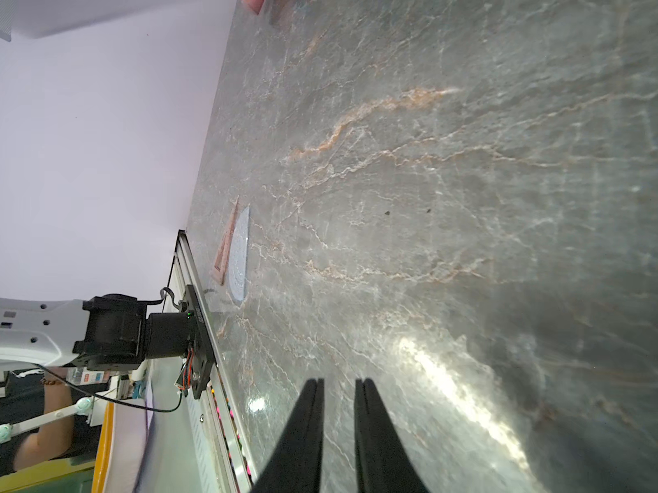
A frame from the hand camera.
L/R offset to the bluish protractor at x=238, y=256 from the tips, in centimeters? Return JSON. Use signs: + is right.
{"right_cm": -12.2}
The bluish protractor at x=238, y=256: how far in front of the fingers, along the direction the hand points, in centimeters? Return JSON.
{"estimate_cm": 23.4}
